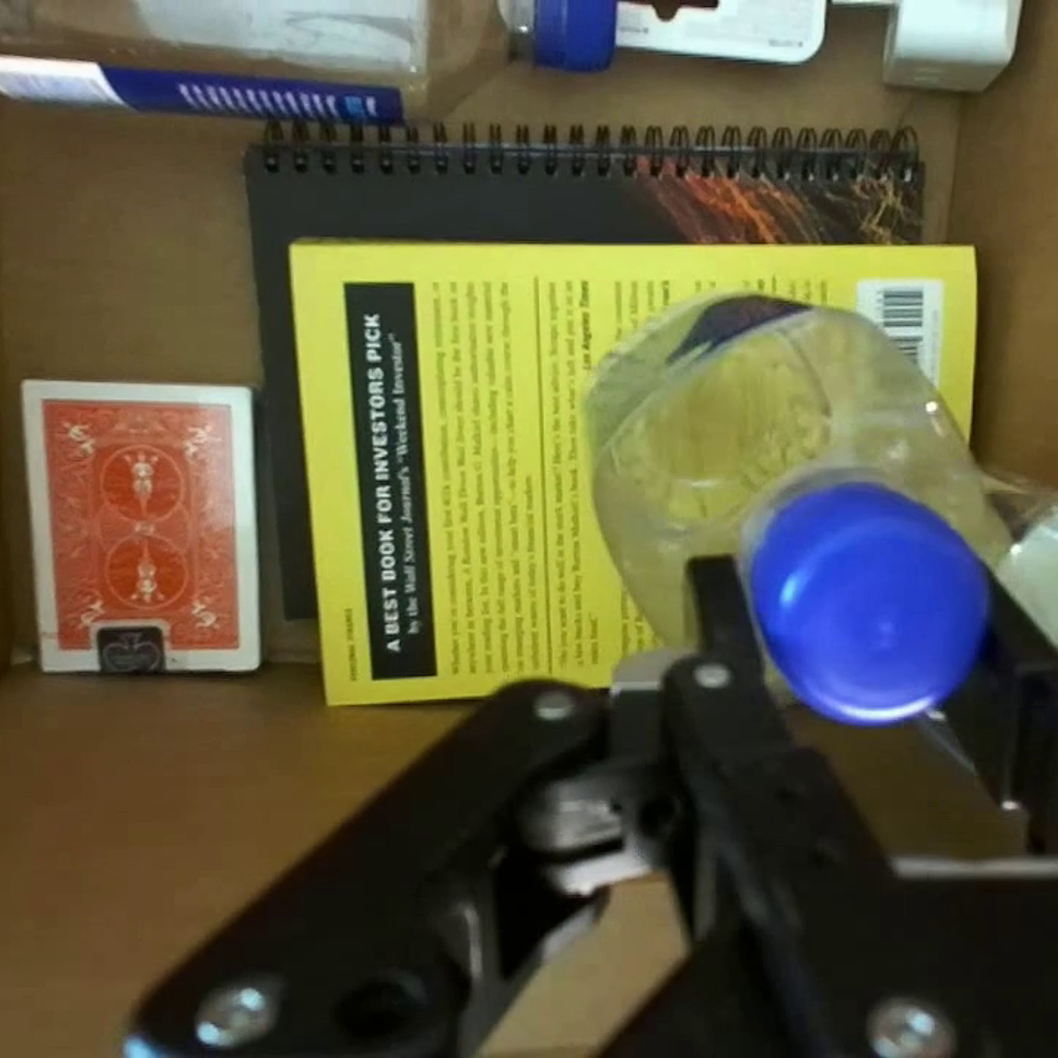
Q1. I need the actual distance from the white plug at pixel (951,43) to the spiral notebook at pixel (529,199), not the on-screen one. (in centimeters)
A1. Looks like 13.4 cm.

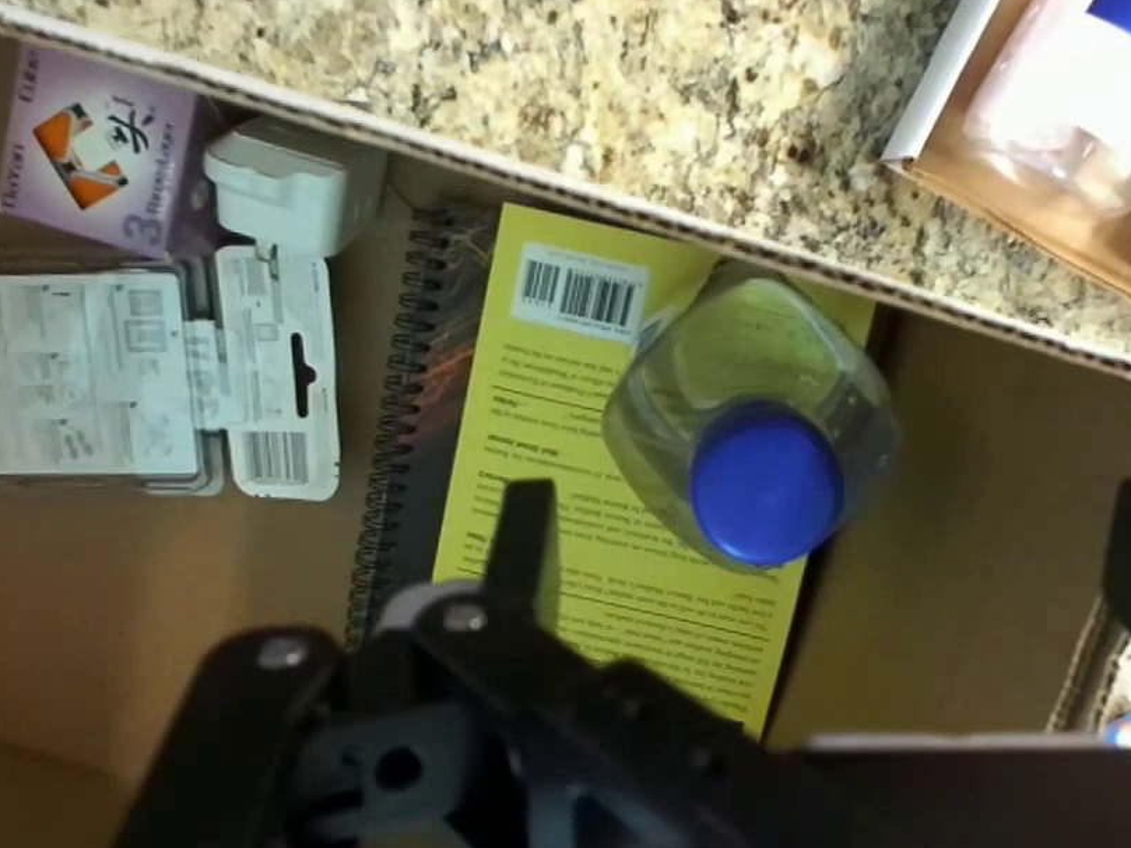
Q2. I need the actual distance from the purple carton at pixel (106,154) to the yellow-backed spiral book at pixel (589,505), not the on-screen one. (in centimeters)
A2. Looks like 20.4 cm.

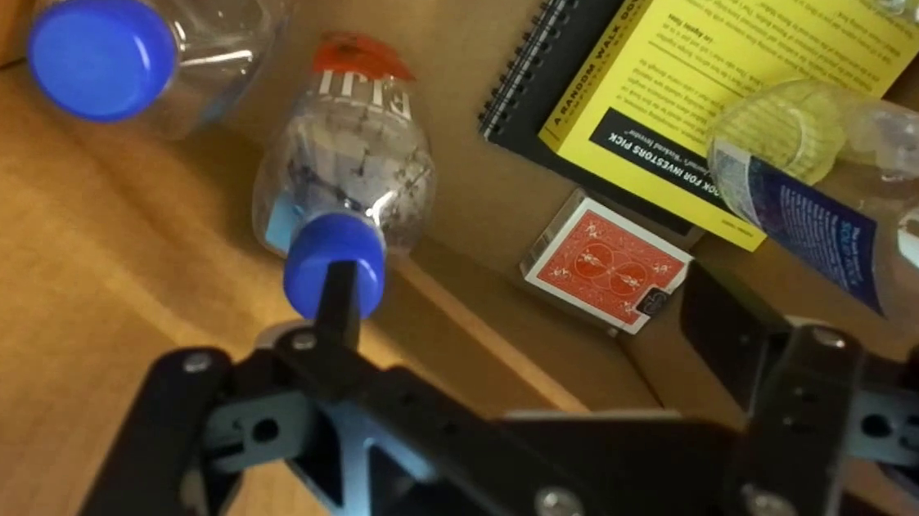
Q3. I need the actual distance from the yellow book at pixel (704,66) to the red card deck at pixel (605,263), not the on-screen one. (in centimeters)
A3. Looks like 13.0 cm.

